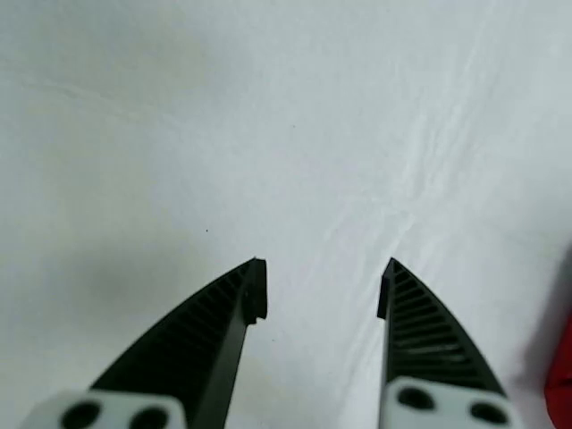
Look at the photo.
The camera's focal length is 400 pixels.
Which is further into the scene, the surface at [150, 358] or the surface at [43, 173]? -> surface at [43, 173]
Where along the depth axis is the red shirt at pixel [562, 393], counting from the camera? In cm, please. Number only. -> 22.1
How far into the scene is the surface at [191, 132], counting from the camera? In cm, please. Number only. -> 23.4
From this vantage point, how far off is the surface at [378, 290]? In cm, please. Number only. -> 23.8
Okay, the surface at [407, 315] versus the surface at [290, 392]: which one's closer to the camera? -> surface at [407, 315]
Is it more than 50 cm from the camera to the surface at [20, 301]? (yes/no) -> No
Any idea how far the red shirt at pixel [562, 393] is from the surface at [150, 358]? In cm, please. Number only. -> 23.5
